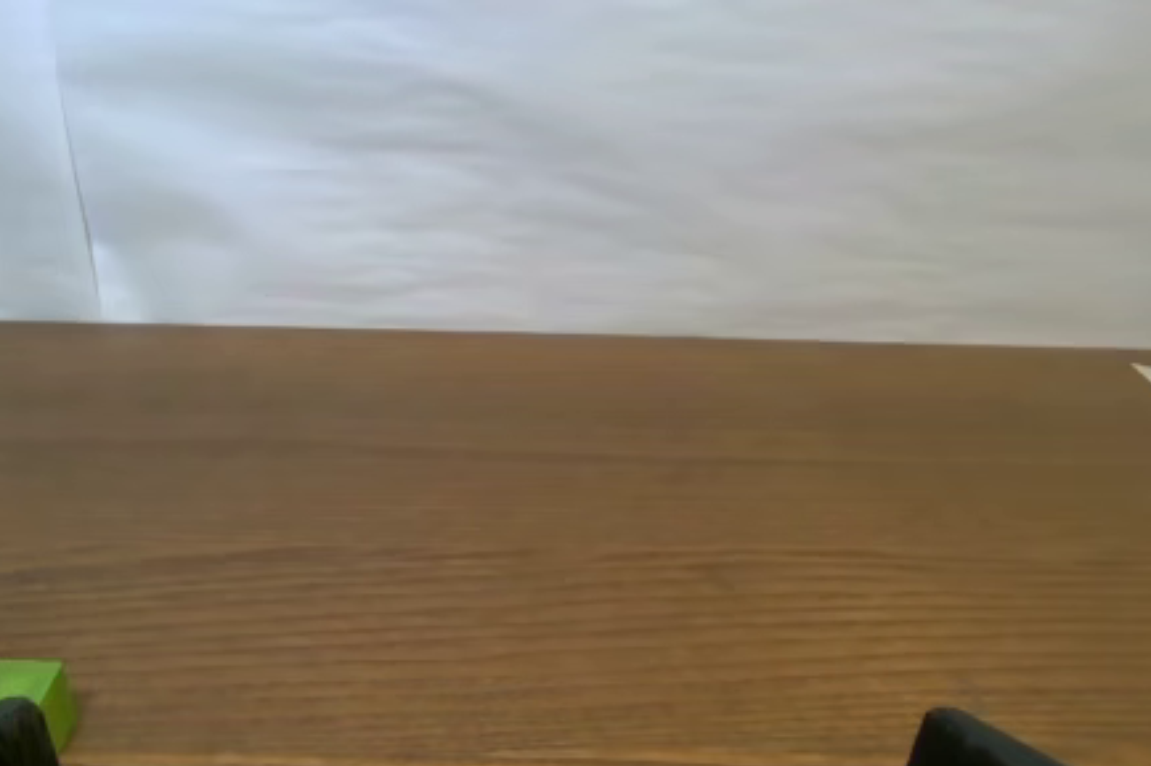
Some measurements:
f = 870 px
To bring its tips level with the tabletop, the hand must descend 17.3 cm.
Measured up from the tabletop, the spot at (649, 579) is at 0.0 cm.
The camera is 25.2 cm above the tabletop.
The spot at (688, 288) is 3.7 cm above the tabletop.
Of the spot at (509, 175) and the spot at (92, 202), the spot at (509, 175) is higher.
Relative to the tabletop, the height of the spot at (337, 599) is 0.0 cm.
